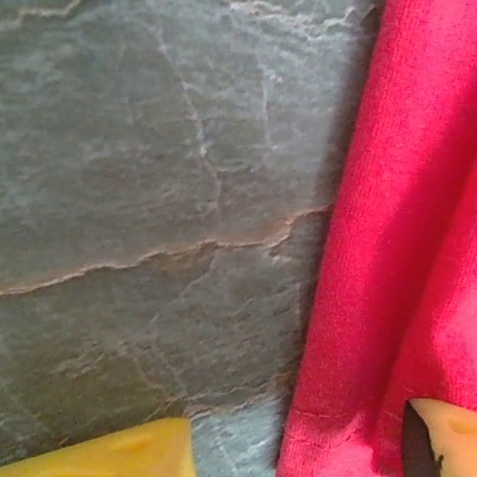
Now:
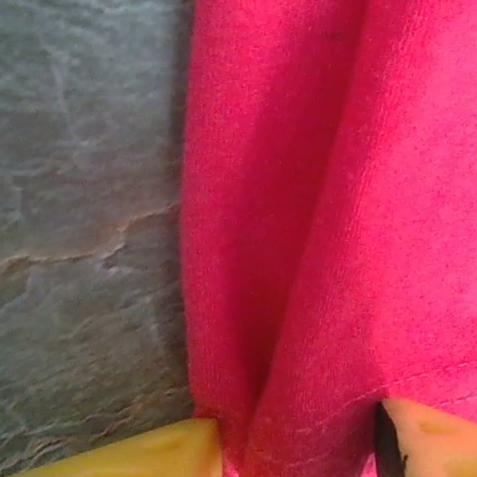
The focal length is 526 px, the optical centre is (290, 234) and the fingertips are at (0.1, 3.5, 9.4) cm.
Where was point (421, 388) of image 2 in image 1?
out of view
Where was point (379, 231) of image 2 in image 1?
out of view
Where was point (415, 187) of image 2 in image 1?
out of view
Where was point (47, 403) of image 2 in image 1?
[205, 372]
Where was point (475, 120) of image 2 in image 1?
out of view
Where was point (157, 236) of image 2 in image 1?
[315, 230]
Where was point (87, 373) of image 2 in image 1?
[240, 349]
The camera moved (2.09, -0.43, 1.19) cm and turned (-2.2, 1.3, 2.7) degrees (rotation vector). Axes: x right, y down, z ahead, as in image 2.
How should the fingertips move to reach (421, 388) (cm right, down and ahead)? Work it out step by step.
In image 1: out of view, so can't triangulate
Estimated depth ≈ 10.1 cm
Right of the camera = (x - centre x) · depth / focal length = (421 - 290) · 10.1 / 526 = 2.5 cm
Down from the camera = (y - centre y) · depth / focal length = (388 - 234) · 10.1 / 526 = 3.0 cm
Offset = (right, down, depth) - fingertips = (2.5, 3.0, 10.1) - (0.1, 3.5, 9.4) = (2.4, -0.5, 0.7) cm
Between the fingers? maybe
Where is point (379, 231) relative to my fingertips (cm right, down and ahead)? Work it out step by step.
In image 1: out of view, so can't triangulate
Estimated depth ≈ 7.9 cm
Right of the camera = (x - centre x) · depth / focal length = (379 - 290) · 7.9 / 526 = 1.3 cm
Down from the camera = (y - centre y) · depth / focal length = (231 - 234) · 7.9 / 526 = 0.0 cm
Offset = (right, down, depth) - fingertips = (1.3, 0.0, 7.9) - (0.1, 3.5, 9.4) = (1.2, -3.5, -1.5) cm
Between the fingers? no
